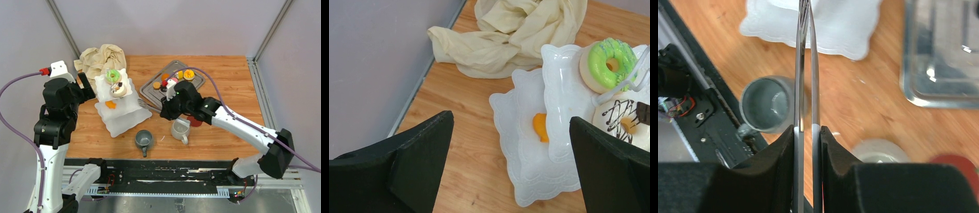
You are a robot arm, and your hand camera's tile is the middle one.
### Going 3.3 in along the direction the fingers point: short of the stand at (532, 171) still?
No.

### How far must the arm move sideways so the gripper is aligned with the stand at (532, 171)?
Right 3.1 cm.

